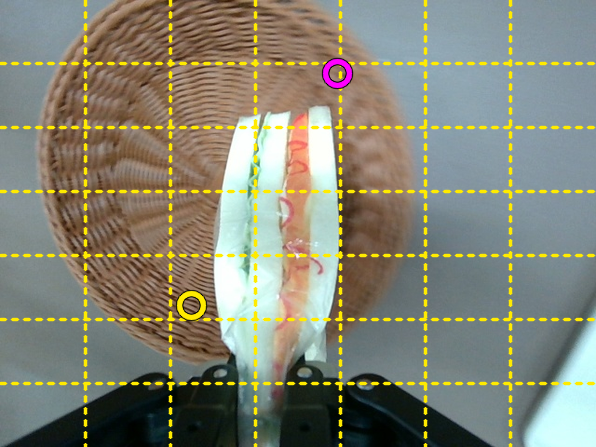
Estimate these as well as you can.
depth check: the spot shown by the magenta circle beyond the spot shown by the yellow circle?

no

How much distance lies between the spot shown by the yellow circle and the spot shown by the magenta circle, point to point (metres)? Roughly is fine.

0.23 m

